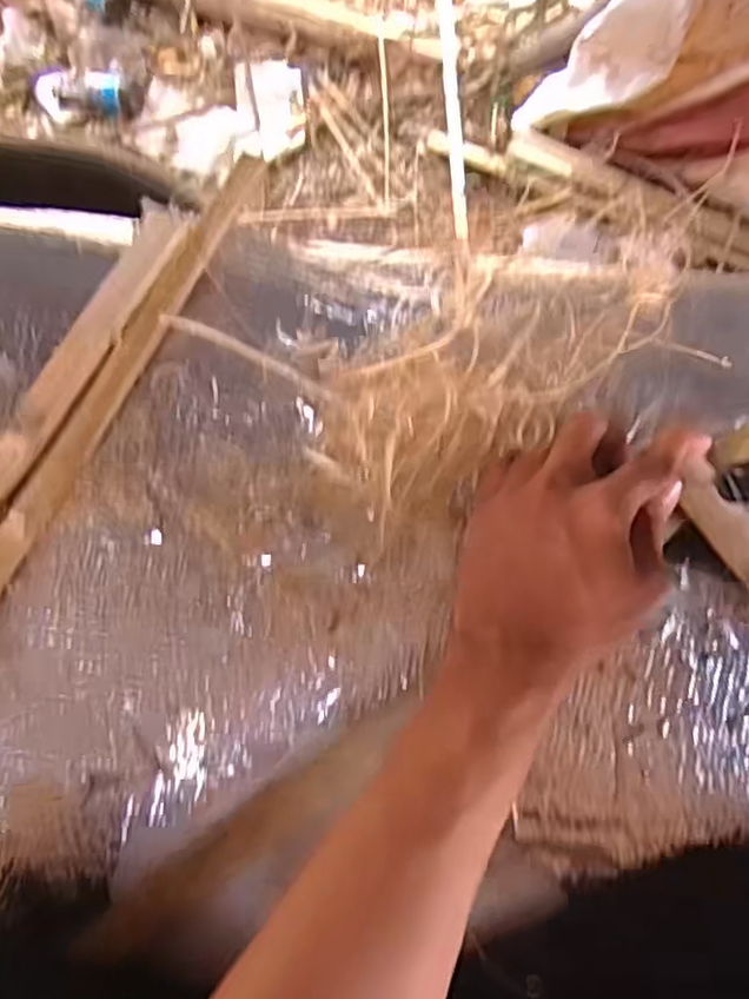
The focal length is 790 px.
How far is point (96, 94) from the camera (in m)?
1.18
